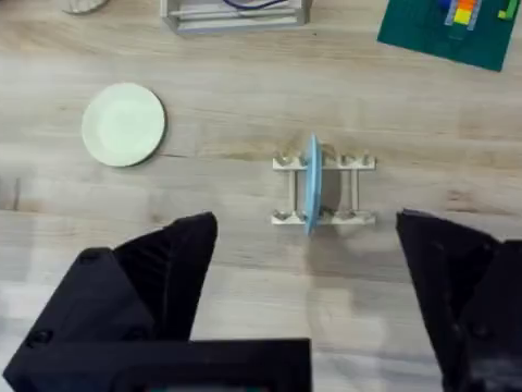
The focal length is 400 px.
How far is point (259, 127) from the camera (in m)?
0.520
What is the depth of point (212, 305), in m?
0.494
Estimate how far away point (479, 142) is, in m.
0.491
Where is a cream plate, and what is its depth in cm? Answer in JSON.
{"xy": [123, 121], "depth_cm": 53.9}
